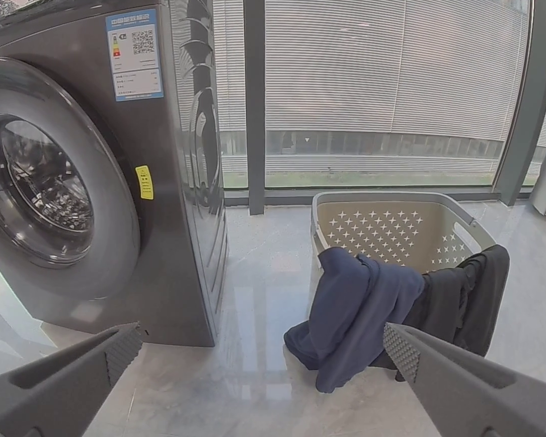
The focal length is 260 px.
closest to lens, the point at <219, 206> or the point at <240, 149> = the point at <219, 206>
the point at <287, 204> depth estimate = 1220 mm
the point at <484, 125> depth estimate = 1143 mm
the point at <159, 196> depth from viewpoint = 366 mm
